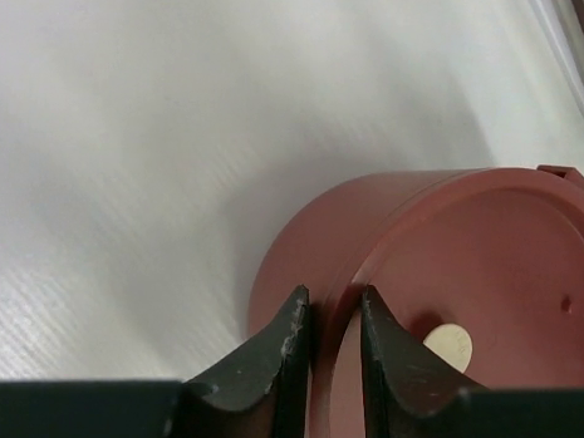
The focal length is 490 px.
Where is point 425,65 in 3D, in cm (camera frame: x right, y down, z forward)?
(6.9, -7.9, 25.3)

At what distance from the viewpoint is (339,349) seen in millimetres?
143

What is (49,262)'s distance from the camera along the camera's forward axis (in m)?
0.202

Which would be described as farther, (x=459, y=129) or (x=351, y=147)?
(x=459, y=129)

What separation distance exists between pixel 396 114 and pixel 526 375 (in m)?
0.139

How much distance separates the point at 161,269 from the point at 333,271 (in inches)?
3.86

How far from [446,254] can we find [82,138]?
147 mm

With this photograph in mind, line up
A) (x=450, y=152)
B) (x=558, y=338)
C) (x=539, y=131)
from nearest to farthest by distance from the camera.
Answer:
(x=558, y=338) → (x=450, y=152) → (x=539, y=131)

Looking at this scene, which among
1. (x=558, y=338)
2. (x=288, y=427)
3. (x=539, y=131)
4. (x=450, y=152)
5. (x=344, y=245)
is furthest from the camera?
(x=539, y=131)

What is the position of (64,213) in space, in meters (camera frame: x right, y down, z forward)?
(-0.089, -0.002, 0.203)

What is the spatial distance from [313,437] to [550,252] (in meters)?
0.108

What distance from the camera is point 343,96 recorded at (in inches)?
9.39

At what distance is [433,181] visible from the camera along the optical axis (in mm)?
154

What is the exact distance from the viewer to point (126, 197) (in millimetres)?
210

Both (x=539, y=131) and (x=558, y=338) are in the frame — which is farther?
(x=539, y=131)

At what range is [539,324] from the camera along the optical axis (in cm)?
17.5

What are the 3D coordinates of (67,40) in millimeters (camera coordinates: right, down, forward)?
(-86, -68, 198)

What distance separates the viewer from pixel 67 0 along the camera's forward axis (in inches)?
7.75

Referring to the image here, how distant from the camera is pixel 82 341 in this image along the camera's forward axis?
208 millimetres

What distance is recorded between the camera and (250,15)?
220 mm

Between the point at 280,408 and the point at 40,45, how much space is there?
184 mm

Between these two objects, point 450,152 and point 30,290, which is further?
point 450,152

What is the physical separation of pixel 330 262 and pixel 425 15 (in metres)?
0.162
